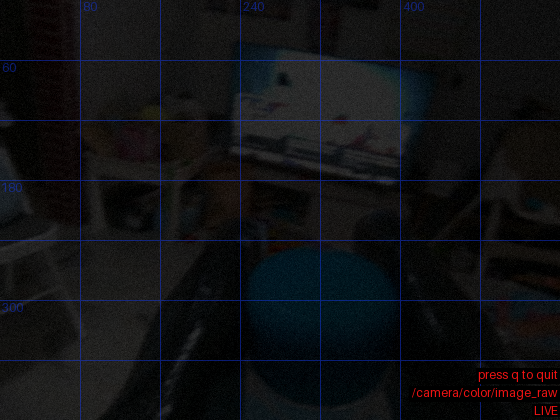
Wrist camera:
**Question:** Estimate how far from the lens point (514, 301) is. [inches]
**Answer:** 50.7 inches

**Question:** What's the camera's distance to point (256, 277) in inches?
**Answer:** 2.8 inches

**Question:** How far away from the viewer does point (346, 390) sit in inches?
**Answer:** 2.5 inches

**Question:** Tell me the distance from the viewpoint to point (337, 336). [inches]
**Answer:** 2.3 inches

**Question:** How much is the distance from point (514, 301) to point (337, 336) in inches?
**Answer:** 60.2 inches

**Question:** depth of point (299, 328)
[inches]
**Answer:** 2.4 inches

